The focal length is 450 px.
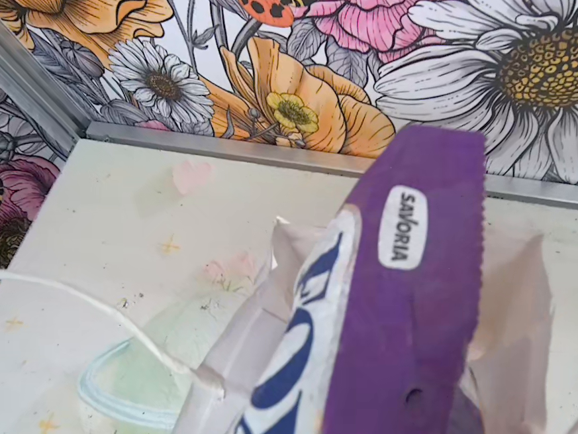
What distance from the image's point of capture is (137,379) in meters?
0.484

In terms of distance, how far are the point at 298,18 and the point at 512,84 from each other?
0.664ft

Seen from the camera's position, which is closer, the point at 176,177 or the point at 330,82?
the point at 330,82

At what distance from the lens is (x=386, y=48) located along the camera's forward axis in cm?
43.0

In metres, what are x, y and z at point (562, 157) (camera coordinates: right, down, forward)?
(0.289, -0.059, 0.444)

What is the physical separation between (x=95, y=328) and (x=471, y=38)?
0.475 metres

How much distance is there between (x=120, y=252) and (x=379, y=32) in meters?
0.375

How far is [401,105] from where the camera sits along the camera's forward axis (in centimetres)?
47.6

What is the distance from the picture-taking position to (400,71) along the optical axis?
0.443 m

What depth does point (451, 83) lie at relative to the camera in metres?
0.428

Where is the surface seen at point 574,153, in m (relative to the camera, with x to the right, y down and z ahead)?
(0.295, -0.062, 0.434)

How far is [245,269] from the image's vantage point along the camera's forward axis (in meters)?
0.513

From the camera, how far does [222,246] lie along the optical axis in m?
0.538

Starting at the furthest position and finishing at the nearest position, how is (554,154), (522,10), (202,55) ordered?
(202,55)
(554,154)
(522,10)

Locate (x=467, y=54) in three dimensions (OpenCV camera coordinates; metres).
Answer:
(0.160, -0.131, 0.399)

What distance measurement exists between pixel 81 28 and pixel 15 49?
119 millimetres

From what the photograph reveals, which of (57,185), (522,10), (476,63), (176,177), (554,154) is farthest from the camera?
(57,185)

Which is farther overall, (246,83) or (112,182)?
(112,182)

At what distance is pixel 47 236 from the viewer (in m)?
0.624

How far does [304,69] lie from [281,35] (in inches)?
1.51

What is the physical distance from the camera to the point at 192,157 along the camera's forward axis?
62.1cm

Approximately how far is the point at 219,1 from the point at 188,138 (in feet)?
0.702
